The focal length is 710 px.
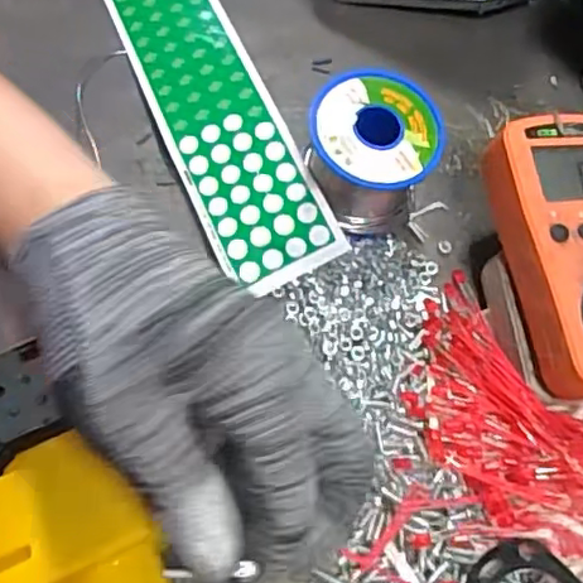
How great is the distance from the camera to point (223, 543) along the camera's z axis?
8.92 inches

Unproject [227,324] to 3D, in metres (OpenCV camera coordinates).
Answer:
(-0.019, 0.009, 0.215)

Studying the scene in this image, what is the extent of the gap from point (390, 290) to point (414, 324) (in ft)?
0.07

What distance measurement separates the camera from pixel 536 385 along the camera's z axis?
12.99 inches

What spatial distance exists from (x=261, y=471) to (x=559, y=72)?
1.133 ft

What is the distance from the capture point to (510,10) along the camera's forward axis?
1.488 ft

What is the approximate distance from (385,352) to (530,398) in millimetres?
70

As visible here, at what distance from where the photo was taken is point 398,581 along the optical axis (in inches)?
12.64

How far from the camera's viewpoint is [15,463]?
27.5 centimetres

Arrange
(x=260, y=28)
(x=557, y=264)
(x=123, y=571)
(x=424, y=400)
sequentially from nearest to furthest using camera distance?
(x=123, y=571), (x=557, y=264), (x=424, y=400), (x=260, y=28)

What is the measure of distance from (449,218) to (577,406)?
0.12 meters

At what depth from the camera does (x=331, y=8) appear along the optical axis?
43.7cm

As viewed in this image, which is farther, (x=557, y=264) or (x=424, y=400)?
(x=424, y=400)

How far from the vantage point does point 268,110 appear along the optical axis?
372mm

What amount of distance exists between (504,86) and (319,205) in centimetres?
16.8

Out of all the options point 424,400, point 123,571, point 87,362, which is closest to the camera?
point 87,362

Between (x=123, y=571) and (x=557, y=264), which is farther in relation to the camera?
(x=557, y=264)

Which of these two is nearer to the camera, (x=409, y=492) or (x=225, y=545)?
(x=225, y=545)

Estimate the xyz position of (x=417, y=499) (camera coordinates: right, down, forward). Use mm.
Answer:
(56, 90, 330)

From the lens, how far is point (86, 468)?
276mm

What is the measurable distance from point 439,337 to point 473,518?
3.24 inches

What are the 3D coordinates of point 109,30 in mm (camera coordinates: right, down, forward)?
(-109, -156, 409)

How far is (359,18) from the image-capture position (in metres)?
0.44
